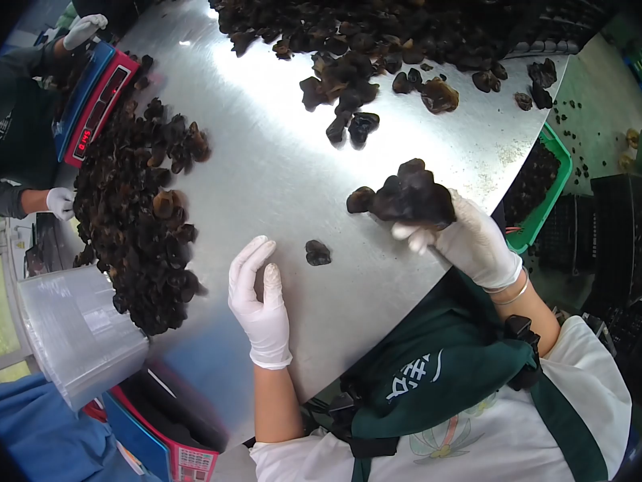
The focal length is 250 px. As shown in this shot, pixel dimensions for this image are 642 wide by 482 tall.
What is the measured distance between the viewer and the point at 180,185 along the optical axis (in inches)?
13.66

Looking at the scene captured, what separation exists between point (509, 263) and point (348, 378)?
38.0 centimetres

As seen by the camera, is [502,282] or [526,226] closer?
[502,282]

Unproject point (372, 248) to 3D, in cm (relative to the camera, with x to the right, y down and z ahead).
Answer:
(6.1, 0.9, 29.0)

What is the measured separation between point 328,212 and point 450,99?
8.47 inches

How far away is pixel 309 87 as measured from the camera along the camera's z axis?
0.901ft

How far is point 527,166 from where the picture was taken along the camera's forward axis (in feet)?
2.398

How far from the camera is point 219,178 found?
325mm

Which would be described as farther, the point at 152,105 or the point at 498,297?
the point at 152,105

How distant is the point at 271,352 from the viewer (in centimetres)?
27.0

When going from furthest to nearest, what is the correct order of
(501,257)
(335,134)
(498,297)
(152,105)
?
1. (152,105)
2. (335,134)
3. (498,297)
4. (501,257)

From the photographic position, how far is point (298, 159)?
29.9cm

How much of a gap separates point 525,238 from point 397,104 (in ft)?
2.834

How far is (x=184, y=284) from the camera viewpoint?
33.3cm

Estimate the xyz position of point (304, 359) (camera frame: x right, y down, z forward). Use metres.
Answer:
(-0.023, 0.166, 0.317)

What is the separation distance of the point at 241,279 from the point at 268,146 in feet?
0.574

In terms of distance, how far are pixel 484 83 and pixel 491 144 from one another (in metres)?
0.093

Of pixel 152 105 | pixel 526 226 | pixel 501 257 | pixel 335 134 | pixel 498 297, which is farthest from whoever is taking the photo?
pixel 526 226

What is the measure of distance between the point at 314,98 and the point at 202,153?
18.0 cm

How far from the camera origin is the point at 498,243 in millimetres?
186

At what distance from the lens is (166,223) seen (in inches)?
12.94

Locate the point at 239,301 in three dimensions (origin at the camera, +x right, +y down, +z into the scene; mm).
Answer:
(-88, 65, 252)

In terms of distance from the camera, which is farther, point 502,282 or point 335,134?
point 335,134
